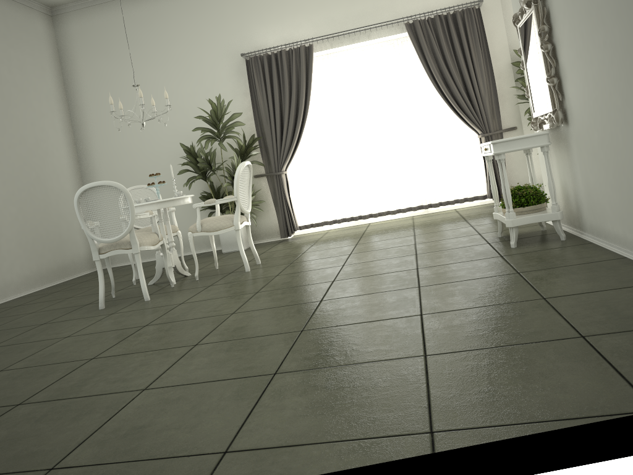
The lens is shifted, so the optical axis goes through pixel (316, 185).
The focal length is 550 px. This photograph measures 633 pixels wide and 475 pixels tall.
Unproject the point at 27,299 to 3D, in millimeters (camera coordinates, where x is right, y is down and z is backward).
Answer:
(-3275, 1289, -6186)

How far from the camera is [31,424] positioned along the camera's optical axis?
217 cm

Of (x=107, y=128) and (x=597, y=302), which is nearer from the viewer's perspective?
(x=597, y=302)

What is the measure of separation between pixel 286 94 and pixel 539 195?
408 centimetres

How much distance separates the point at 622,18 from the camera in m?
2.70

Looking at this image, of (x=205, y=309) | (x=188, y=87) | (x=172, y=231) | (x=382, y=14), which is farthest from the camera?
(x=188, y=87)

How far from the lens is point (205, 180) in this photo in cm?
744

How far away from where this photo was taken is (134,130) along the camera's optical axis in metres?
8.12

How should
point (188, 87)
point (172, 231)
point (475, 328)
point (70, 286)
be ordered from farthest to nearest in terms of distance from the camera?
1. point (188, 87)
2. point (70, 286)
3. point (172, 231)
4. point (475, 328)

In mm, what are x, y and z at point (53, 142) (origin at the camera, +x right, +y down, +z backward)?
(-3745, -616, -7771)

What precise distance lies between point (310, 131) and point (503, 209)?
12.5 feet

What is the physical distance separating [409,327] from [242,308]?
1.43 metres

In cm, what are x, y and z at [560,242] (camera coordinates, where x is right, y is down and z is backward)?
(176, 40, -392)

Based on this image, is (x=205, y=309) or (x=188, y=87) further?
(x=188, y=87)

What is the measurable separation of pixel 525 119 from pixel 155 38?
5.40 meters

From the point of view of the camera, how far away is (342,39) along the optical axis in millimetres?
7548

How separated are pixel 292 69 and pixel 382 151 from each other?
1665 mm

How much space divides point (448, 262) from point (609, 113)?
145 centimetres

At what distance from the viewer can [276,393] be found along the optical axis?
2.03 m

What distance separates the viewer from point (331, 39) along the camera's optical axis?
24.8 feet

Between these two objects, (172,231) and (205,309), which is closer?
(205,309)

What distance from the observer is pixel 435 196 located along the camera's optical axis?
7319 millimetres

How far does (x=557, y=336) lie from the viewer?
82.0 inches
